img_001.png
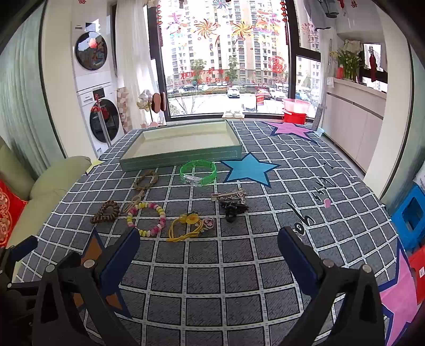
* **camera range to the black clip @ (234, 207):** 0.231 m
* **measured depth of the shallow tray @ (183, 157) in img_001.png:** 0.352 m
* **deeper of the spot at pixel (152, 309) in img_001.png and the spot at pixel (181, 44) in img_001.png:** the spot at pixel (181, 44) in img_001.png
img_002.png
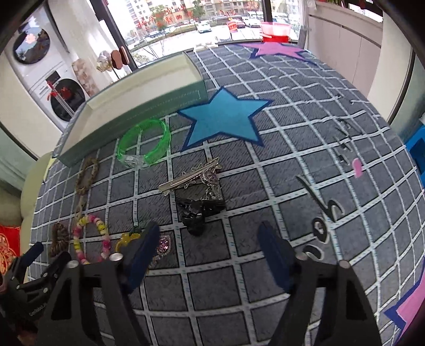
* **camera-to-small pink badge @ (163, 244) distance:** 0.131 m
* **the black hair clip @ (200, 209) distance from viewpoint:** 0.124 m
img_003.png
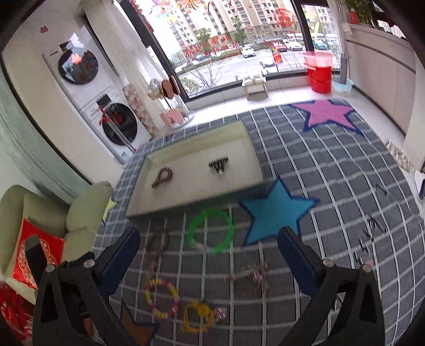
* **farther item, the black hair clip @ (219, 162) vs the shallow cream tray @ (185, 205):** the black hair clip
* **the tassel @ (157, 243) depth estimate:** 0.281 m
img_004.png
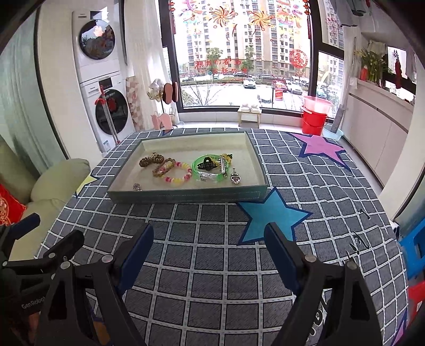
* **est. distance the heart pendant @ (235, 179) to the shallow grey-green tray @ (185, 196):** 0.102 m
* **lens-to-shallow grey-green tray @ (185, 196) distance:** 0.263 m
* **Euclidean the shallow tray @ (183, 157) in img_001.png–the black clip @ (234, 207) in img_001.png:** 0.176 m
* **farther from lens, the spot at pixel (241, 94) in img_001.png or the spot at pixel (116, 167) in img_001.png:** the spot at pixel (241, 94) in img_001.png
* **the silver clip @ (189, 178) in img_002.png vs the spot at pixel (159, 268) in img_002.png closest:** the spot at pixel (159, 268) in img_002.png
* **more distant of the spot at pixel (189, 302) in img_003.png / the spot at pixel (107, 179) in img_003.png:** the spot at pixel (107, 179) in img_003.png
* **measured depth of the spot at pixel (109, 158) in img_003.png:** 1.063 m
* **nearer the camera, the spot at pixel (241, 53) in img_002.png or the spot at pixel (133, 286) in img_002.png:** the spot at pixel (133, 286) in img_002.png
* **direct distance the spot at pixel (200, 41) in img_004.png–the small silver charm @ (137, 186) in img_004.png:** 2.015 m
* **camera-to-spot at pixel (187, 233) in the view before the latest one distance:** 0.272 m
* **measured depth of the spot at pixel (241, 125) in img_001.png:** 0.551 m
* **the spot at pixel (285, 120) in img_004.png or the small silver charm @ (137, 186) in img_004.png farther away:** the spot at pixel (285, 120) in img_004.png
